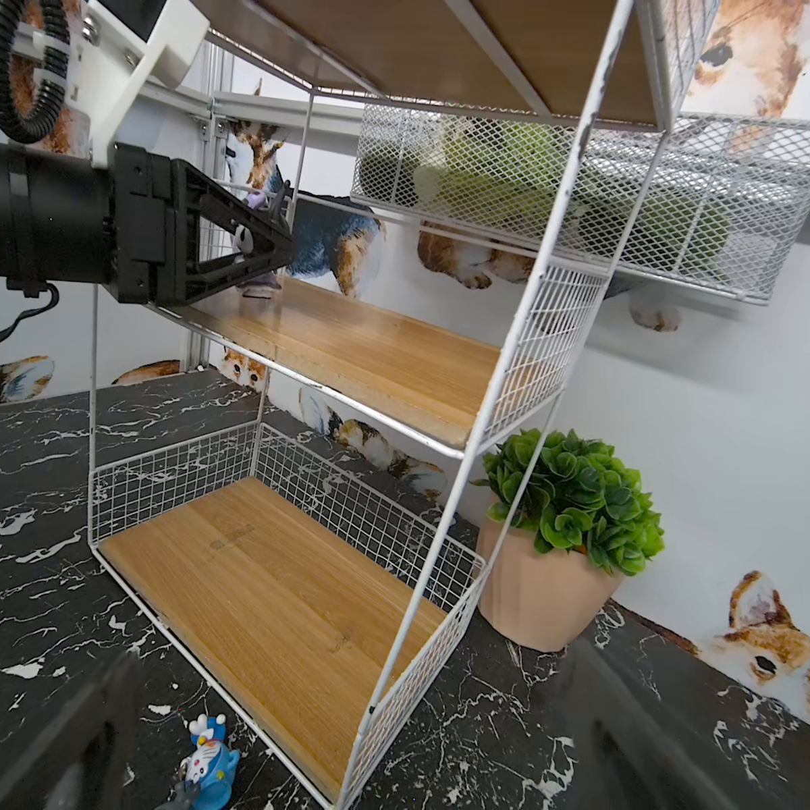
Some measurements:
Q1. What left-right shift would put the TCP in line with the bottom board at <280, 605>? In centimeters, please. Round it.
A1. 7 centimeters left to line up with the bottom board at <280, 605>.

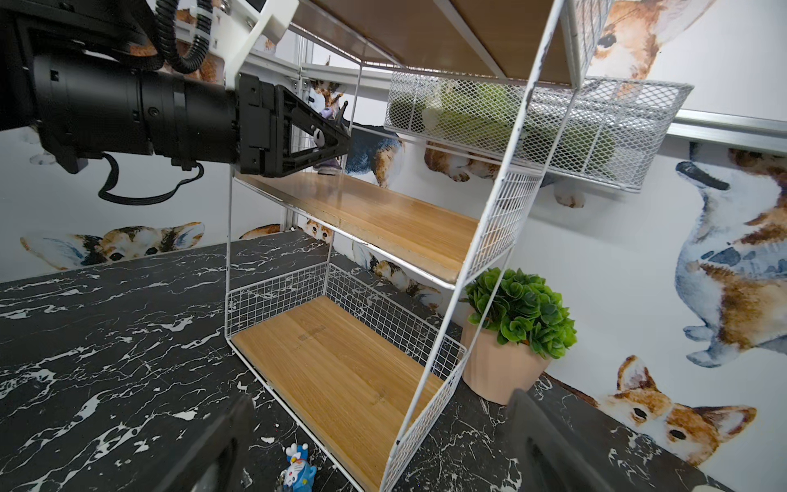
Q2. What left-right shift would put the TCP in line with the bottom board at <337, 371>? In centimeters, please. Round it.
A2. 7 centimeters left to line up with the bottom board at <337, 371>.

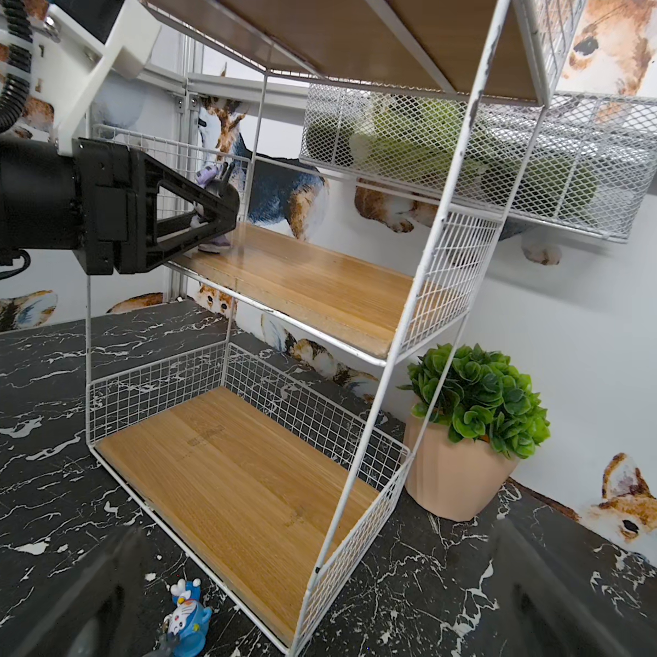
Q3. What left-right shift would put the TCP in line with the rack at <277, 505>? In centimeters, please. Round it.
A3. 5 centimeters left to line up with the rack at <277, 505>.

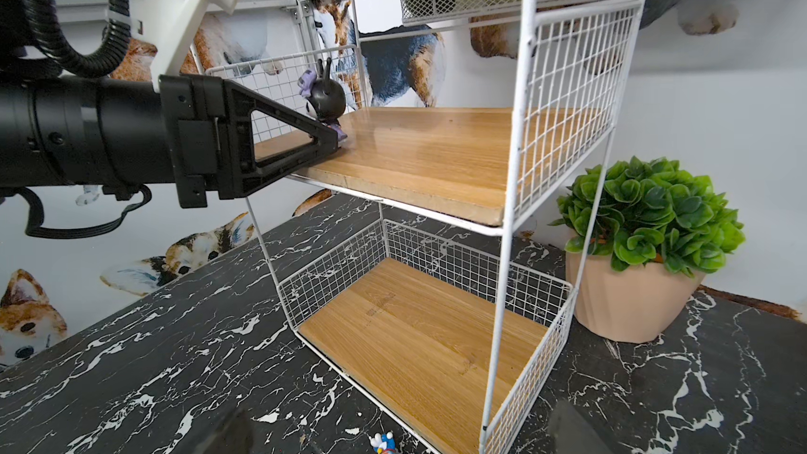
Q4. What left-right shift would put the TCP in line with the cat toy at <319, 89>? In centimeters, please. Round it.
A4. 7 centimeters left to line up with the cat toy at <319, 89>.

